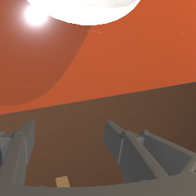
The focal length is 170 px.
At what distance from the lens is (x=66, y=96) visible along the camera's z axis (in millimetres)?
240

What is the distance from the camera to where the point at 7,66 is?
18.9 cm

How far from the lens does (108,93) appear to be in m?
0.266

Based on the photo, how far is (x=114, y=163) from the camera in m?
1.843

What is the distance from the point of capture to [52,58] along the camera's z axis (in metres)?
0.210

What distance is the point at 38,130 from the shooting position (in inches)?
50.59

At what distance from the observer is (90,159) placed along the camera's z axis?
1.653 metres

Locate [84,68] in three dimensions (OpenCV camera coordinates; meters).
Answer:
(-0.018, -0.041, 0.234)

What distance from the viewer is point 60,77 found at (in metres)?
0.225

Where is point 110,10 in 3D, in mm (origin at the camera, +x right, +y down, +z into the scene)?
(20, -105, 183)

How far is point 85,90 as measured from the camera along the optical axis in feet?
0.814

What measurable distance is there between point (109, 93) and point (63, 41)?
108mm

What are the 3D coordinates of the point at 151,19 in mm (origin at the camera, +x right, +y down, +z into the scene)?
(91, -123, 243)
